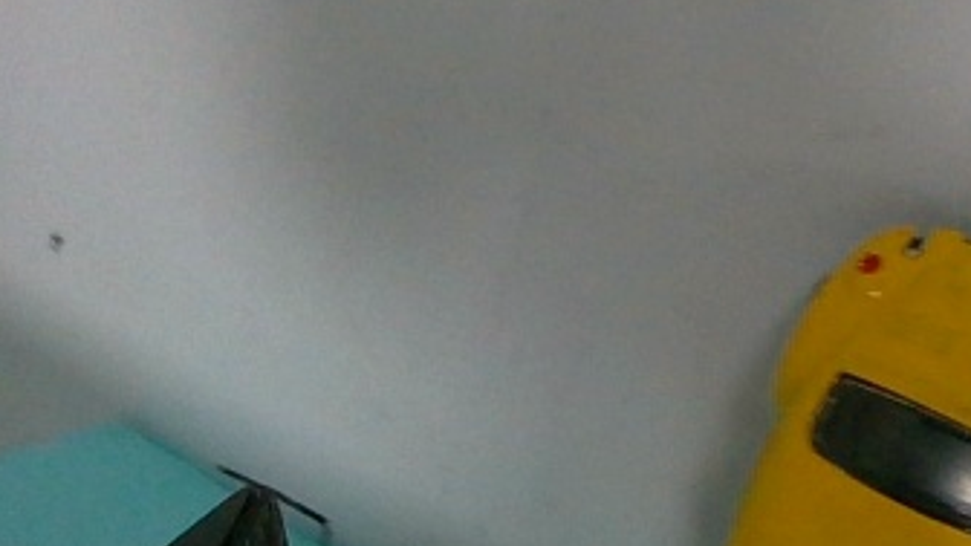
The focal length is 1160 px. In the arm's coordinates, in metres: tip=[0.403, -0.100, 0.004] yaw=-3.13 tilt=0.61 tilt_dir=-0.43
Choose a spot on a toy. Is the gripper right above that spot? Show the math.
Toy: at (957, 382)
Going straight down, the gripper lands at: (919, 330)
Offset right in the image ≈ 0.006 m
Offset up in the image ≈ -0.005 m
Image right, in the arm's axes = (cos(yaw), sin(yaw)) = (cos(-3.13), sin(-3.13)) = (-1.000, -0.012)
Image up, in the arm's axes = (-sin(yaw), cos(yaw)) = (0.012, -1.000)
Move = offset right · image right + offset up · image up = 0.006 · (-1.000, -0.012) + (-0.005) · (0.012, -1.000) = (-0.006, 0.005) m
New position = tip + move = (0.403, -0.100) + (-0.006, 0.005) = (0.397, -0.095) m
Length of the move = √((-0.006)² + 0.005²) = 0.008 m
Lined up (within 0.02 m)? 0.008 < 0.02, so yes
